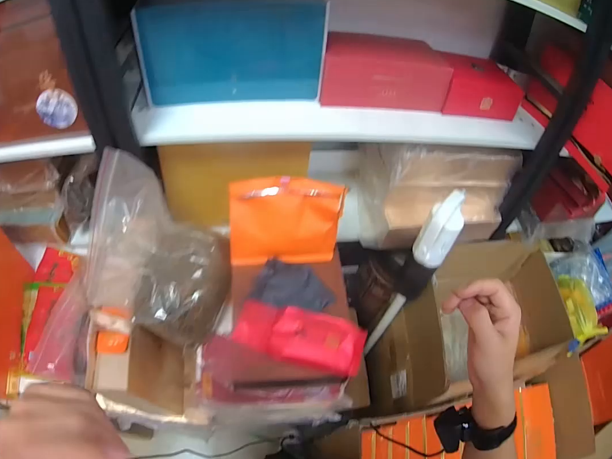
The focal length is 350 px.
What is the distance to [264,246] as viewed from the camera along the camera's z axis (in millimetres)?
631

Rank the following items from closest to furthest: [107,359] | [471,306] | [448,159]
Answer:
1. [471,306]
2. [107,359]
3. [448,159]

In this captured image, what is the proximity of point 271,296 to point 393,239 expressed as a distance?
1.316 ft

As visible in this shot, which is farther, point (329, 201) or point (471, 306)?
point (329, 201)

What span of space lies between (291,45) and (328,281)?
1.477ft

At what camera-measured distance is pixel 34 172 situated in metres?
0.629

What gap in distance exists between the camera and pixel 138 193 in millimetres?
595

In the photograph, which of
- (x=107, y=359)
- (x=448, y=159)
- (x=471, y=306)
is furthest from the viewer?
(x=448, y=159)

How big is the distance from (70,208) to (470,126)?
3.217ft

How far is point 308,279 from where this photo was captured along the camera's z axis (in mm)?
636

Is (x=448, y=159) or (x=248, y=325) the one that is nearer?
(x=248, y=325)

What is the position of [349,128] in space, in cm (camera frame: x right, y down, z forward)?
(9.3, -20.0, 68.3)

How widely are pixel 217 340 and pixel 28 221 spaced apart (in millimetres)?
633

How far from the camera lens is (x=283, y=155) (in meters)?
0.746

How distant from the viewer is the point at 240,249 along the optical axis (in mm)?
626

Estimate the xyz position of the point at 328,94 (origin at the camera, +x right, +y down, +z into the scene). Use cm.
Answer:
(5.1, -26.2, 65.5)

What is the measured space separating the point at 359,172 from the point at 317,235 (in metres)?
0.401

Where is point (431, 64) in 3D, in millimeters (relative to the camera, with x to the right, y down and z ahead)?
(282, -334, 651)

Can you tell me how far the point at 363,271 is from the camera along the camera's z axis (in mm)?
1345

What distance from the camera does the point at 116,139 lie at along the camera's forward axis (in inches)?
20.75

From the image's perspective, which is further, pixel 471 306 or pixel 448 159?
pixel 448 159

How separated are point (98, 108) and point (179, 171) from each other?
28.8cm

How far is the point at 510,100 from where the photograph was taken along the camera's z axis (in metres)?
0.722
